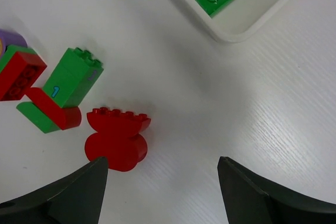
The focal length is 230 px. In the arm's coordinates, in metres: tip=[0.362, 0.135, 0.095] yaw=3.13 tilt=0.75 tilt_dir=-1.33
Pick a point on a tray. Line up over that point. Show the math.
Tray: pixel (247, 17)
Spot straight below the gripper: (186, 137)
Gap right in the image ≈ 0.060 m
Gap up in the image ≈ 0.119 m
Image right, in the arm's axes = (cos(yaw), sin(yaw)) = (cos(3.13), sin(3.13)) = (-1.000, 0.012)
Image up, in the arm's axes = (-sin(yaw), cos(yaw)) = (-0.012, -1.000)
Move = gap right · image right + gap up · image up = 0.060 · (-1.000, 0.012) + 0.119 · (-0.012, -1.000) = (-0.061, -0.118) m
Target = tip + move = (0.362, 0.135) + (-0.061, -0.118) = (0.301, 0.017) m
Distance to move = √((-0.061)² + (-0.118)²) = 0.133 m
Lined up before the move (within 0.02 m)? 0.133 ≥ 0.02, so no
